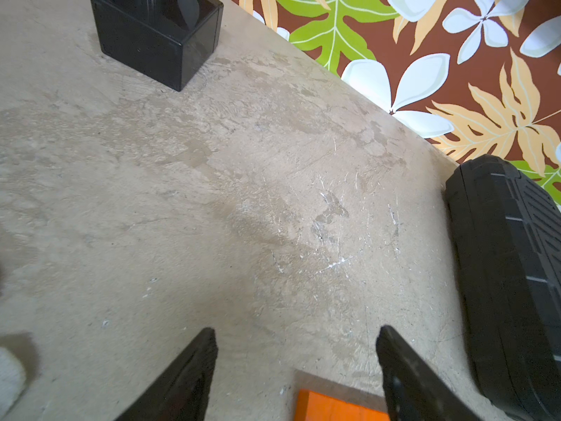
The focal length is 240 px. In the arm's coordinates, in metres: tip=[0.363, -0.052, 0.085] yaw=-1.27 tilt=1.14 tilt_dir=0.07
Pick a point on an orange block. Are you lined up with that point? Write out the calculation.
Orange block: pixel (318, 407)
Where the gripper would land if lowered straight down: (249, 356)
Offset right in the image ≈ 0.041 m
Offset up in the image ≈ -0.024 m
Image right, in the arm's axes = (cos(yaw), sin(yaw)) = (cos(-1.27), sin(-1.27)) = (0.296, -0.955)
Image up, in the arm's axes = (-sin(yaw), cos(yaw)) = (0.955, 0.296)
Move = offset right × image right + offset up × image up = 0.041 × (0.296, -0.955) + (-0.024) × (0.955, 0.296) = (-0.011, -0.046) m
New position = tip + move = (0.363, -0.052) + (-0.011, -0.046) = (0.352, -0.098) m
Distance to move = √((-0.011)² + (-0.046)²) = 0.047 m
Lined up (within 0.02 m)? 0.047 ≥ 0.02, so no
